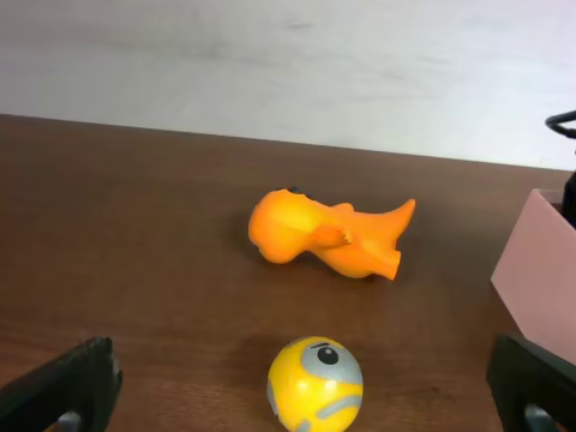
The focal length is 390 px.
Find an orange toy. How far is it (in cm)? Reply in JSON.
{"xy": [349, 238], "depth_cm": 32.1}
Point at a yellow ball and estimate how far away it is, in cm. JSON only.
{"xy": [315, 373], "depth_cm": 22.0}
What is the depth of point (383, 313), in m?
0.329
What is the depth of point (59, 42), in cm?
55.7
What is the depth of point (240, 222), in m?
0.423
